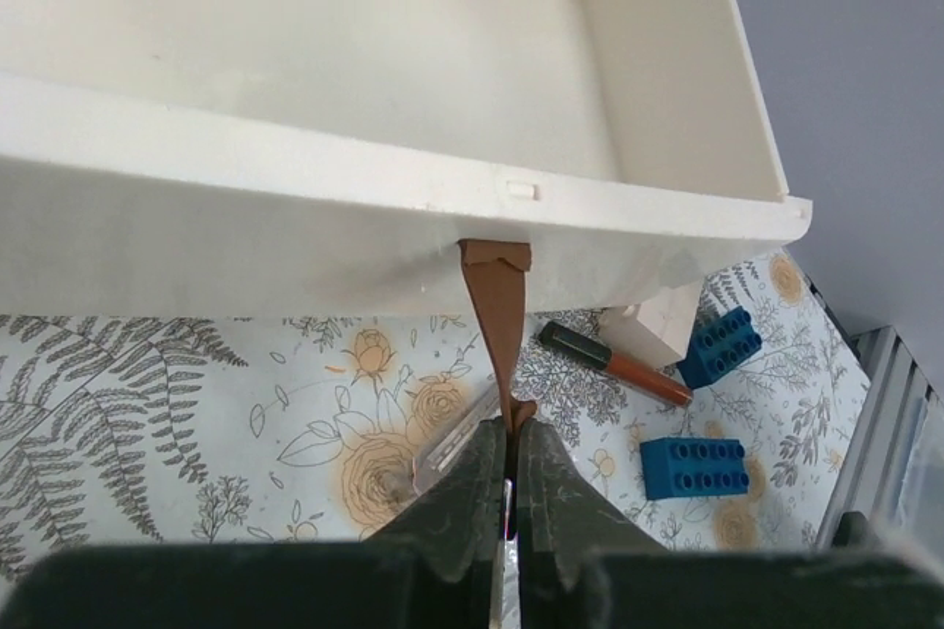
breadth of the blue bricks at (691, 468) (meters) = 0.031
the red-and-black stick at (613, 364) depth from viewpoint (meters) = 0.341
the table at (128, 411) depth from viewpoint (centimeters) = 21.2
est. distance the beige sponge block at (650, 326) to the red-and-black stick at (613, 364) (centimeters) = 2.8
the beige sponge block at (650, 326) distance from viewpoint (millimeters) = 333
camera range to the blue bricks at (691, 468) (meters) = 0.340
